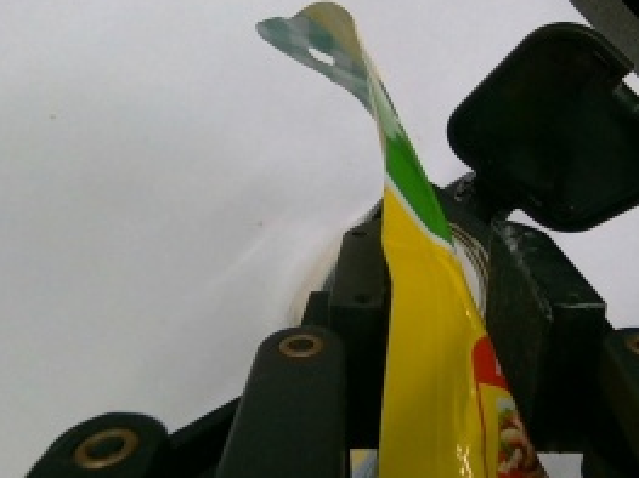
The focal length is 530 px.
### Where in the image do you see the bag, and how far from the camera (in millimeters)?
(426, 430), 75 millimeters

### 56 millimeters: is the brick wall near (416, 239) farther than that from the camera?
not in frame

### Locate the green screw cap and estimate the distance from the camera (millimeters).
not found

